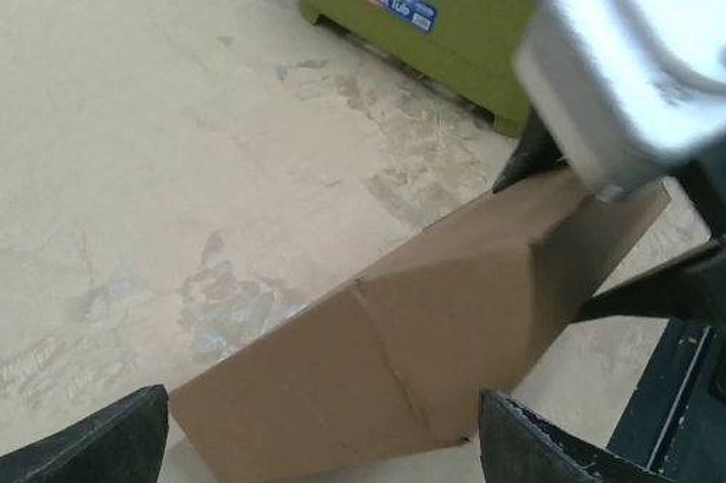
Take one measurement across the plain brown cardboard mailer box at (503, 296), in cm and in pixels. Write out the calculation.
Physical span ≈ 27.4 cm
Edges: (218, 480), (664, 193)
Span in pixels = √((664 − 218)² + (480 − 193)²) = 530 px
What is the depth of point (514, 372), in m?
0.175
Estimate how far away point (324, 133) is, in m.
0.545
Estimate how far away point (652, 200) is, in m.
0.267
